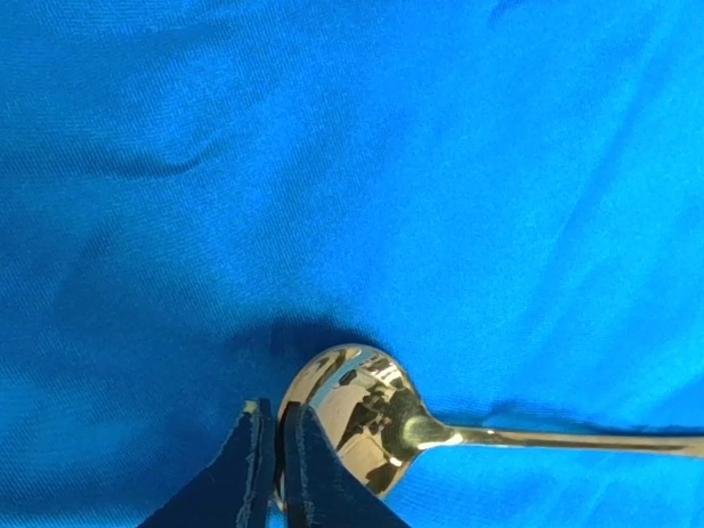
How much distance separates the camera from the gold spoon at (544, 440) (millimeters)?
approx. 206 mm
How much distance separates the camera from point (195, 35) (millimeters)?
approx. 134 mm
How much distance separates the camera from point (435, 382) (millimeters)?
approx. 184 mm
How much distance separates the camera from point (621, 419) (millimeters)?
approx. 220 mm
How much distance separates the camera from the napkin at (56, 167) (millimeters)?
approx. 129 mm
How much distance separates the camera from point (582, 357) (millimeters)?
approx. 205 mm
